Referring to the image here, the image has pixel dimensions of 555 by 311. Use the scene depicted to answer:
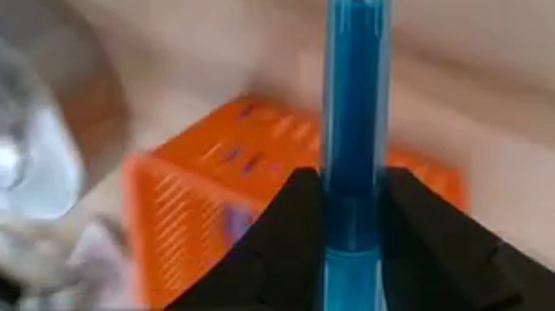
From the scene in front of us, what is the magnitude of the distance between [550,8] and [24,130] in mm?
194

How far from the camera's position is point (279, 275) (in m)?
0.068

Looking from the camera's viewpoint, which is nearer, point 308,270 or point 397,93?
point 308,270

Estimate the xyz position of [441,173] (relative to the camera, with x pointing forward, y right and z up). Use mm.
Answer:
(200, 56, -6)

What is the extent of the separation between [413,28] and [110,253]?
0.225m

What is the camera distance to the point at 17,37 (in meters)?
0.219

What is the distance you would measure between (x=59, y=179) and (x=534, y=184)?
7.32 inches

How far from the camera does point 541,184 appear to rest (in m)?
0.189

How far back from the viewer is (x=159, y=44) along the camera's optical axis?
22.2 centimetres

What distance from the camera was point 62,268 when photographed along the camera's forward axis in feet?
1.183

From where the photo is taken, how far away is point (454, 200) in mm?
197

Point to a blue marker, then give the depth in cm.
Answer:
(355, 77), 8.9 cm

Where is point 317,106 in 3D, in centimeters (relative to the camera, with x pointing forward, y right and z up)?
(20.7, 1.4, 1.8)

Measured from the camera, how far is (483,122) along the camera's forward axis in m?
0.183

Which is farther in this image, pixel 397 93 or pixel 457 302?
pixel 397 93

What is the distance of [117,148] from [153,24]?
72mm

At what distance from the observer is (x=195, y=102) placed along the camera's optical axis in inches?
9.21

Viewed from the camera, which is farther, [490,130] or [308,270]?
[490,130]
